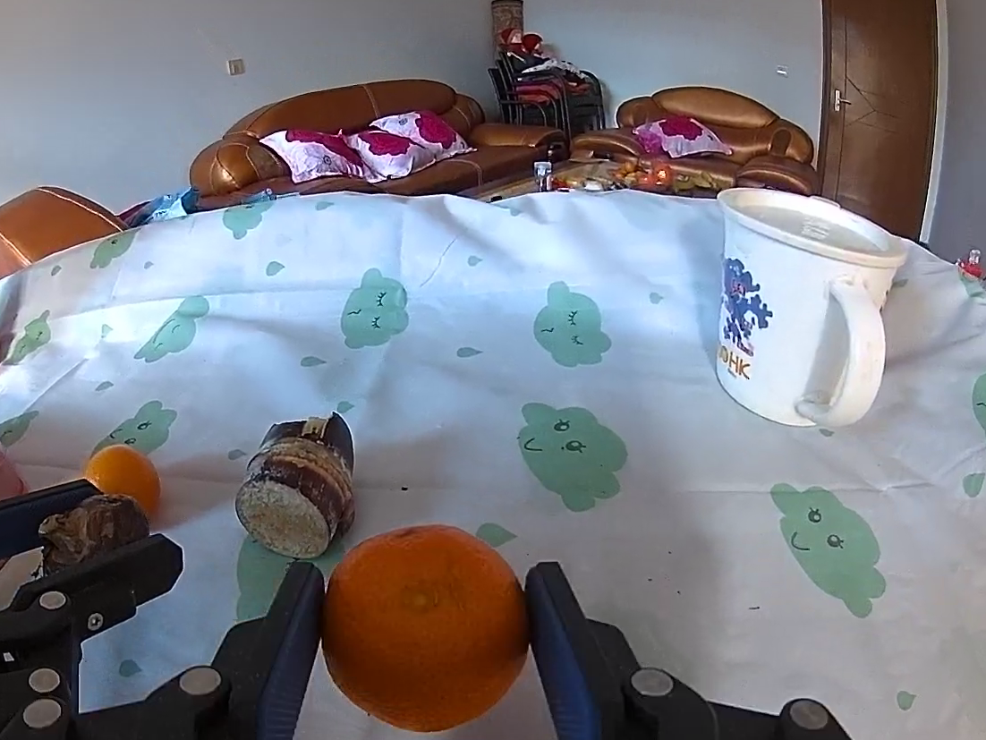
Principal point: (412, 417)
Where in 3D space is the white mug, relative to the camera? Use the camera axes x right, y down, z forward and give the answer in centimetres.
(15.8, -6.6, 17.6)
